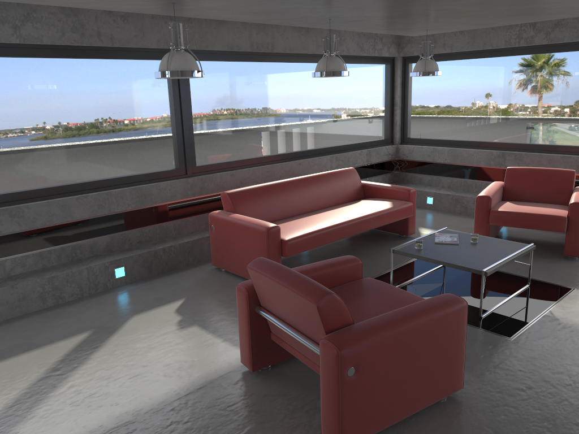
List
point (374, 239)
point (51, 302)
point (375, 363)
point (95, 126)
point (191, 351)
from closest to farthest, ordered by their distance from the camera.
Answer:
1. point (375, 363)
2. point (191, 351)
3. point (51, 302)
4. point (95, 126)
5. point (374, 239)

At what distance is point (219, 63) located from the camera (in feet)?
20.6

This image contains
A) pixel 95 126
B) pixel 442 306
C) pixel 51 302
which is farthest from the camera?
pixel 95 126

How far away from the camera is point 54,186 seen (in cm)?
510

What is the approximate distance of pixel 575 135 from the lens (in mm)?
6919

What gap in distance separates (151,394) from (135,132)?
3.25 m

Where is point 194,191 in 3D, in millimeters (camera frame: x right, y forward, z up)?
(-1161, 6146, 308)

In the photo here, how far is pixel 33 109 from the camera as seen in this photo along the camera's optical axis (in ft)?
16.1

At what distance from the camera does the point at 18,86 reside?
4.79 meters

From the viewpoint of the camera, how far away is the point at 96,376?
3.61 meters

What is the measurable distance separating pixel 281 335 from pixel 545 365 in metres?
1.89

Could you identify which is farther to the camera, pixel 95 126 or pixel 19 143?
pixel 95 126

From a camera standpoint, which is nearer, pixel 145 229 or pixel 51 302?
pixel 51 302

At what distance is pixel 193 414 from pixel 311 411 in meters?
0.74

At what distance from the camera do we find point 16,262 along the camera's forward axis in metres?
4.88

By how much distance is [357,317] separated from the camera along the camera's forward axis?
3265mm

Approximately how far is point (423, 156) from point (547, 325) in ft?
15.7

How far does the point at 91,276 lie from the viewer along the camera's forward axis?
200 inches

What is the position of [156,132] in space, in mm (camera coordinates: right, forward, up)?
(-1551, 5839, 984)

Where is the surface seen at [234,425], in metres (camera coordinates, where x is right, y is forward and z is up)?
(-0.33, 3.02, -1.26)

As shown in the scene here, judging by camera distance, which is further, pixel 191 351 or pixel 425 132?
pixel 425 132

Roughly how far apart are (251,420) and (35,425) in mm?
1331

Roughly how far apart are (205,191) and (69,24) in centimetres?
235
